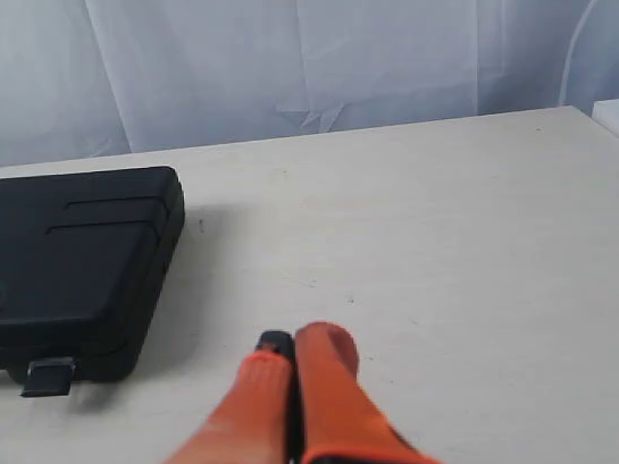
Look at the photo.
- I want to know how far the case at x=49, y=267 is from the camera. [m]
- around 0.384 meters
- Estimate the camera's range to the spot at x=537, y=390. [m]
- around 0.332 meters
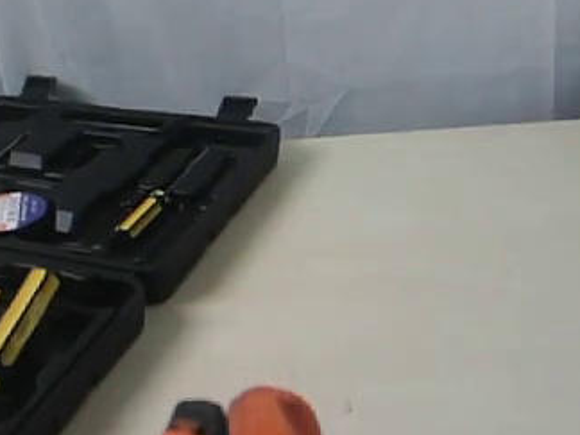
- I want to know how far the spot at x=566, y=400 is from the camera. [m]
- around 0.421 meters
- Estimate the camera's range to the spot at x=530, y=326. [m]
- around 0.471 meters
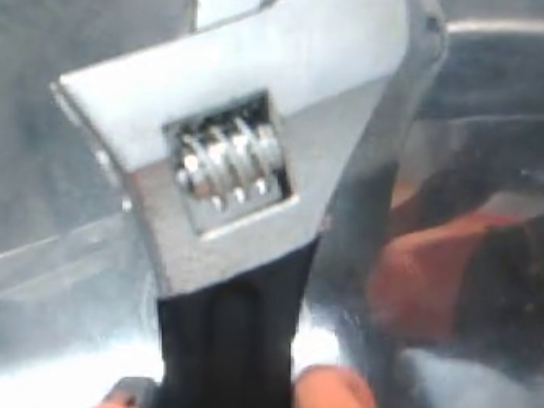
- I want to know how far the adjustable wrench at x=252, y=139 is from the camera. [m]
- around 0.104 meters
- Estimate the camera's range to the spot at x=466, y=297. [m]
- around 0.158 meters
